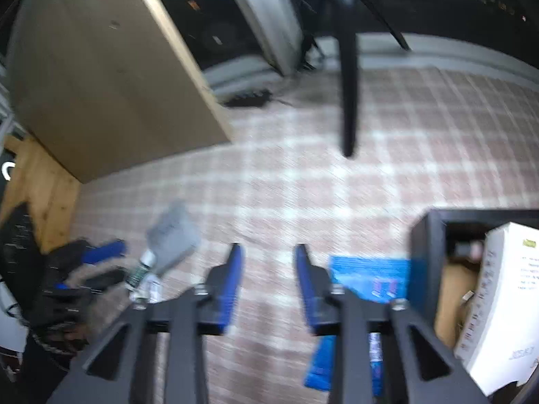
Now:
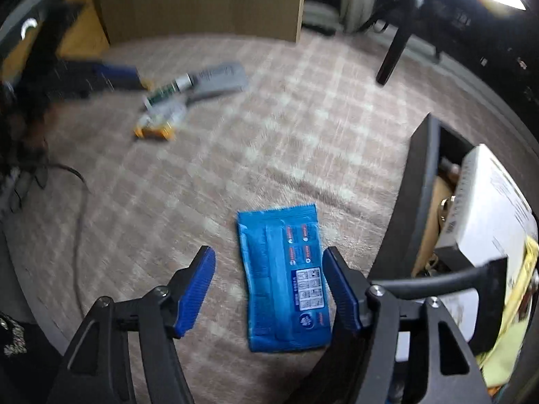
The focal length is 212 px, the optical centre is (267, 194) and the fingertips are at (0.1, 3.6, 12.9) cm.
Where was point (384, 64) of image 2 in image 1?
[344, 115]
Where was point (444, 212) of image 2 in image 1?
[462, 311]
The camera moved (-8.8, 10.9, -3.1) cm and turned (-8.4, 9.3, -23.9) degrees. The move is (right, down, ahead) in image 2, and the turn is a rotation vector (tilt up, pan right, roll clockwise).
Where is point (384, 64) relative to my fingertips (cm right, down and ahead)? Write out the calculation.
In image 1: (344, 115)
Lens distortion: too large to triangulate
Depth by eye ≈ 20.2 cm
Right of the camera ≈ 14.8 cm
Down from the camera ≈ -16.6 cm
Offset = (right, down, depth) - fingertips = (14.8, -16.6, 20.2) - (0.1, 3.6, 12.9) = (14.7, -20.2, 7.3) cm
If I closed now, would that point be between the fingertips? no
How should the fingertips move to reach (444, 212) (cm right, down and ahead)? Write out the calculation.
In image 1: (462, 311)
Lens distortion: too large to triangulate
Depth by eye ≈ 15.5 cm
Right of the camera ≈ 17.4 cm
Down from the camera ≈ 1.8 cm
Offset = (right, down, depth) - fingertips = (17.4, 1.8, 15.5) - (0.1, 3.6, 12.9) = (17.3, -1.8, 2.6) cm
If I closed now, would that point be between the fingertips? no
